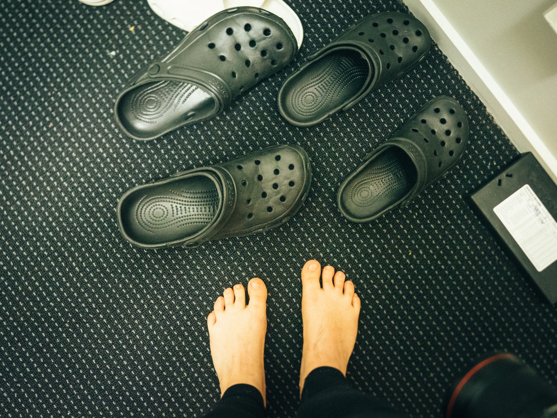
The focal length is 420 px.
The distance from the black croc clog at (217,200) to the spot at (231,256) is 4 inches.
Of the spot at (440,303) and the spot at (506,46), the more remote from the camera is the spot at (440,303).
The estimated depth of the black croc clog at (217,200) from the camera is 24 inches.
